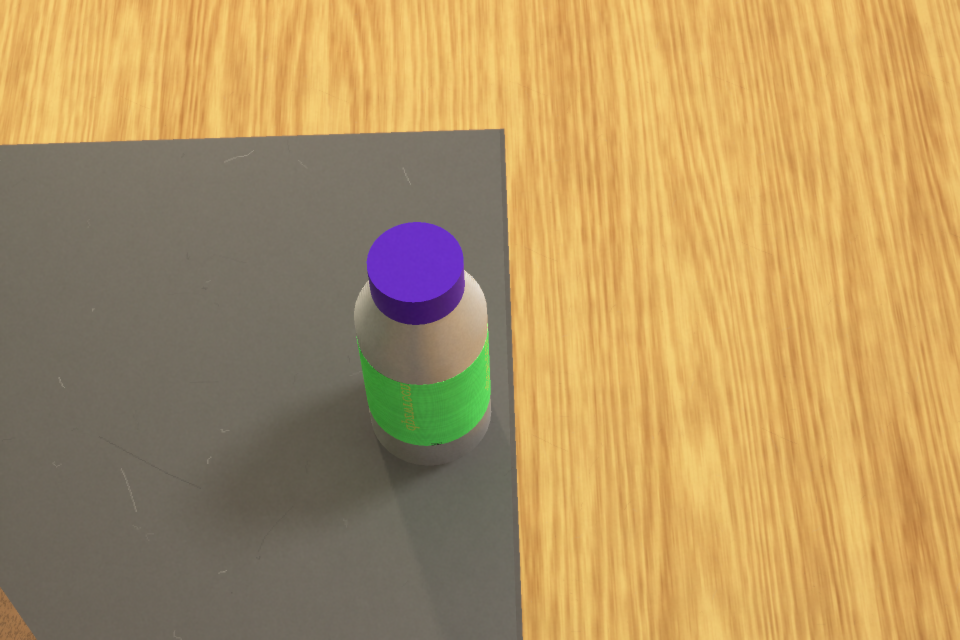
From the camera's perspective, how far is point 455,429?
0.557 m

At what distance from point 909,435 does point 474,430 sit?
928 mm

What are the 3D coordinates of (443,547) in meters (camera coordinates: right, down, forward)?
(-0.012, 0.078, 0.558)

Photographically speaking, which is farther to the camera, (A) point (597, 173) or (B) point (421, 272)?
(A) point (597, 173)

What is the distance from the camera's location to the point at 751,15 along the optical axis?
66.02 inches

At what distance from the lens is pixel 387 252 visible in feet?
1.664

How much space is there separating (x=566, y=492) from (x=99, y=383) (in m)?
0.835

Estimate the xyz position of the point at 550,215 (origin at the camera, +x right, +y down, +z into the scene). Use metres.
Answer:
(0.067, -0.099, 1.549)

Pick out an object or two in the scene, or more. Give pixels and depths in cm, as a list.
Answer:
- bottle (423, 346): 51.3 cm

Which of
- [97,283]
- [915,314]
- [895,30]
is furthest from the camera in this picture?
[895,30]

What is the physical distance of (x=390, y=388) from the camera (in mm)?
533

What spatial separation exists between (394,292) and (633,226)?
1058 millimetres

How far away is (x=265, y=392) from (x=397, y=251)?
110mm

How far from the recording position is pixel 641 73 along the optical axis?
164.0 centimetres

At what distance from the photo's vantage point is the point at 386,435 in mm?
567

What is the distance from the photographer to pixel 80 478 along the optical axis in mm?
575

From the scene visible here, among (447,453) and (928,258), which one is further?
(928,258)

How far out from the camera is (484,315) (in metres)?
0.527
